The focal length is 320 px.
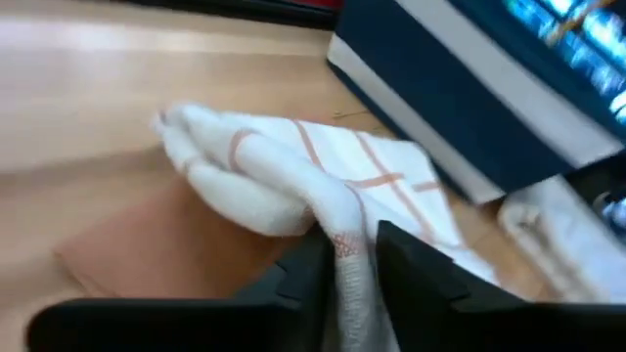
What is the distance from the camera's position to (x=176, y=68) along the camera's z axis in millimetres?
232

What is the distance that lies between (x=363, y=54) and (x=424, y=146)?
0.374 ft

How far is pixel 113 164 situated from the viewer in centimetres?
16.7

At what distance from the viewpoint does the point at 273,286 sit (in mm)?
61

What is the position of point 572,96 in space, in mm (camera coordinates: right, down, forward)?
(189, -61, 230)

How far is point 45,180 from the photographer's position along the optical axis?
0.478ft

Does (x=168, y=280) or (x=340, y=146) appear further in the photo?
(x=340, y=146)

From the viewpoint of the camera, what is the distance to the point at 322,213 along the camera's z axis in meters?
0.099

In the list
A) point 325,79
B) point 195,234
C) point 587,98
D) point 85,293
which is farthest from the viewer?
point 325,79

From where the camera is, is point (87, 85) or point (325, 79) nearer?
point (87, 85)

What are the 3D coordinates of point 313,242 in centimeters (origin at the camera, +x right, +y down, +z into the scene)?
(-0.1, 1.7, 8.3)

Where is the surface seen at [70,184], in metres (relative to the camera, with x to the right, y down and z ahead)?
(-0.118, 0.003, 0.150)

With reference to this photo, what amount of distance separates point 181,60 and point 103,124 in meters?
0.089

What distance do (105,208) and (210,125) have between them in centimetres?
7.0

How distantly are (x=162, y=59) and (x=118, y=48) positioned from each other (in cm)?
2.8

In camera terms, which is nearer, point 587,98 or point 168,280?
point 168,280

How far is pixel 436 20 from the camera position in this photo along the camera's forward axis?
26.2cm

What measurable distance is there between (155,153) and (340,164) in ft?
0.378

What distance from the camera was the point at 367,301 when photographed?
0.091 m

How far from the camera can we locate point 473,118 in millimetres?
282

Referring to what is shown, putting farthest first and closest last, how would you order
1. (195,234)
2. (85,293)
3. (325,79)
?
(325,79) > (195,234) > (85,293)

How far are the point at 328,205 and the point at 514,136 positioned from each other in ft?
0.791

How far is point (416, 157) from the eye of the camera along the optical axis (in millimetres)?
273
